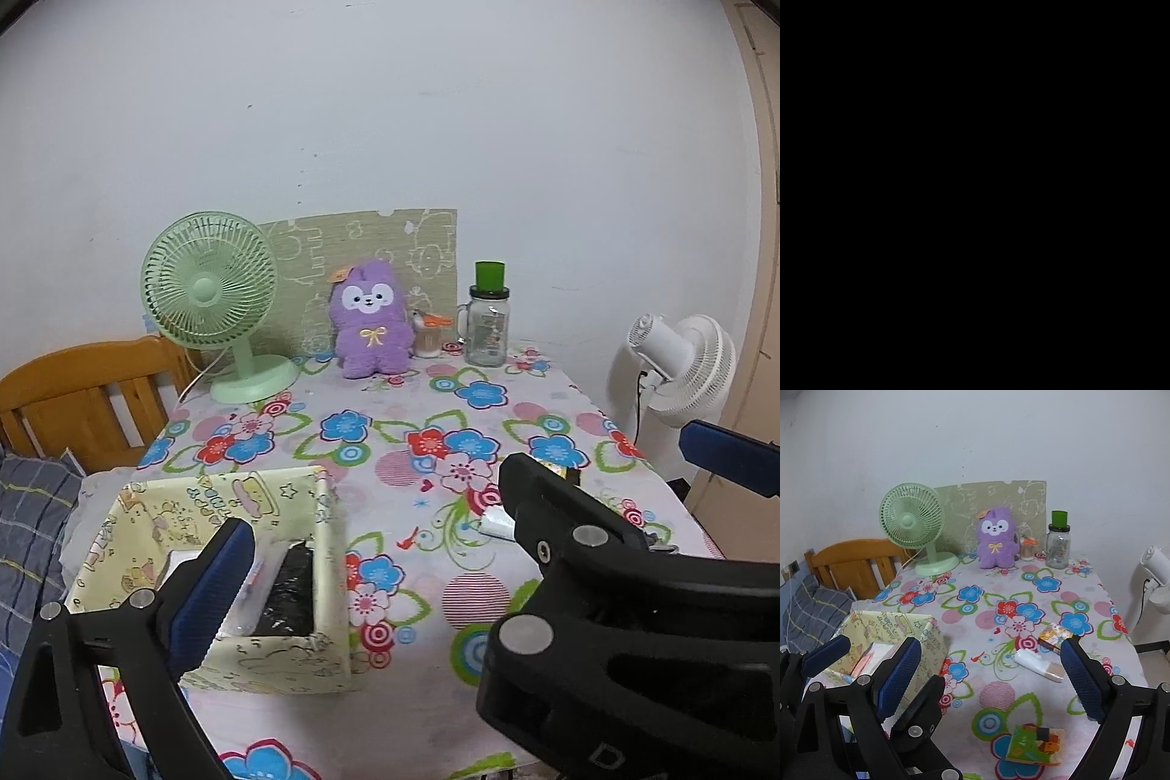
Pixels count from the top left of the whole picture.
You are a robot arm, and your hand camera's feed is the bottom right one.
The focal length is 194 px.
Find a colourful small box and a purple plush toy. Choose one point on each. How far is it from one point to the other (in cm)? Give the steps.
Colourful small box: pixel (1055, 634), depth: about 34.6 cm
Purple plush toy: pixel (996, 542), depth: about 62.6 cm
Offset in the image plane: about 25.9 cm
Depth offset = 62.6 - 34.6 = 28.0 cm
Distance = sqrt(offset in the image plane^2 + depth offset^2) = sqrt(25.9^2 + 28.0^2) = 38.1 cm
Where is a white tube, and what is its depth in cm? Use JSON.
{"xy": [1037, 665], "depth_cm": 30.3}
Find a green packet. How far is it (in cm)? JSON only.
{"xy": [1034, 745], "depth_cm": 17.9}
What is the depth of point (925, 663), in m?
0.26
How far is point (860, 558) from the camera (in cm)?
83.8
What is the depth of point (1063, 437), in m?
0.50
